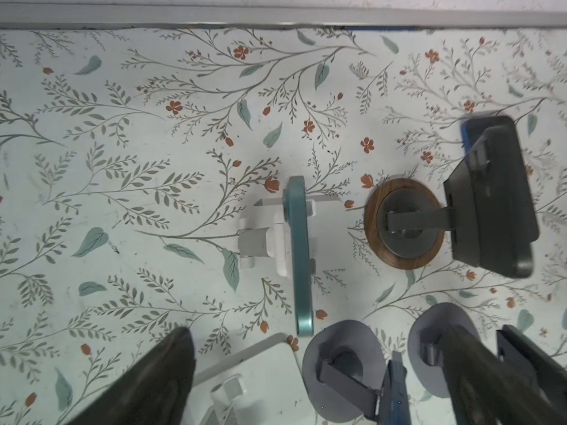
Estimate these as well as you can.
- From the camera's view, the teal phone at (300, 259) is on which side of the blue-rimmed phone at (391, 399): left or right?
- Left.
- With x increasing to the right across the image, is the x-coordinate of the teal phone at (300, 259) less than that of the blue-rimmed phone at (391, 399)?
- Yes.
- Sweeping upward from the bottom border of the picture, would the blue-rimmed phone at (391, 399) be reached after the teal phone at (300, 259)?
- No.
- From the camera's perspective, should a hand pushing the dark phone at (511, 214) sideways away from the gripper start on its left or right side?
- Left.
